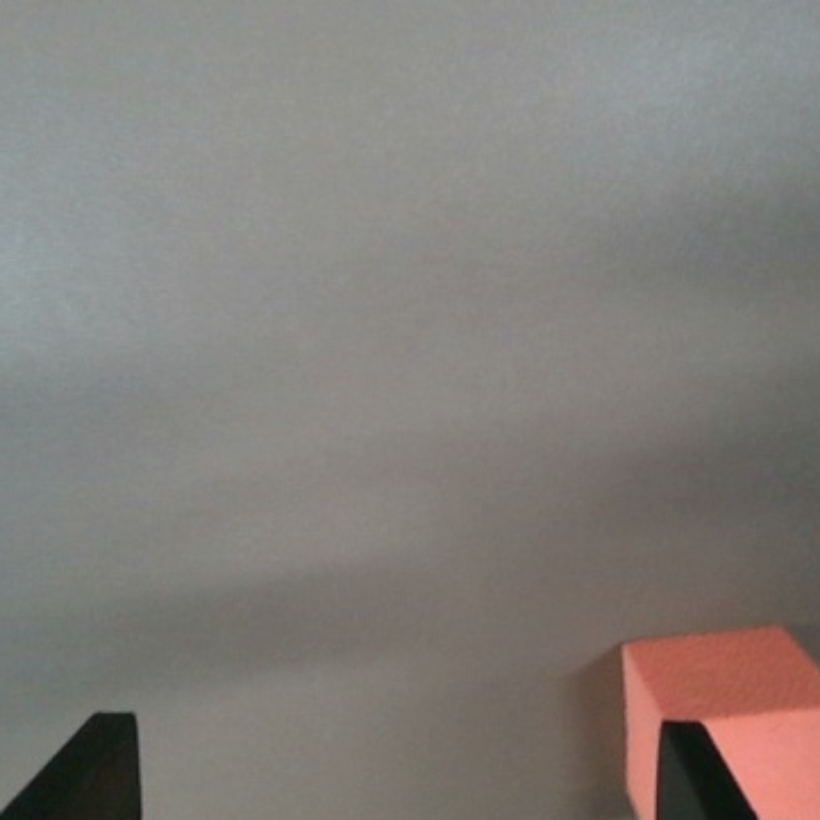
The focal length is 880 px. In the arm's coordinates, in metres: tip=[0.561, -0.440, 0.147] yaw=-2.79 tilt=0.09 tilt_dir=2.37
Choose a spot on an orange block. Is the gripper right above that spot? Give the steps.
Orange block: pixel (773, 712)
Going straight down, the gripper lands at: (408, 537)
Error right in the picture ≈ 0.113 m
Error up in the picture ≈ -0.044 m
Picture right, in the arm's axes = (cos(yaw), sin(yaw)) = (cos(-2.79), sin(-2.79)) = (-0.939, -0.344)
Picture up, in the arm's axes = (-sin(yaw), cos(yaw)) = (0.344, -0.939)
Move = error right · picture right + error up · picture up = 0.113 · (-0.939, -0.344) + (-0.044) · (0.344, -0.939) = (-0.121, 0.002) m
Goal = tip + move = (0.561, -0.440) + (-0.121, 0.002) = (0.440, -0.438) m
Length of the move = √((-0.121)² + 0.002²) = 0.121 m
Lined up (within 0.02 m)? 0.121 ≥ 0.02, so no
